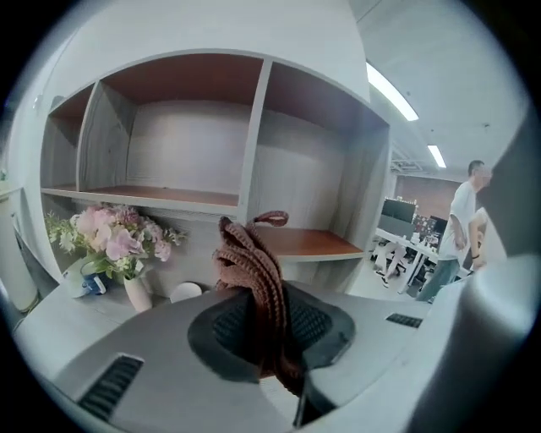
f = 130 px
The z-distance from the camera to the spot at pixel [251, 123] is 5.0 inches.
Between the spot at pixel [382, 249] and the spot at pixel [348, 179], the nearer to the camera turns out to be the spot at pixel [348, 179].
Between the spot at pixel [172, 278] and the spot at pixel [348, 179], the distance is 21.7 inches.
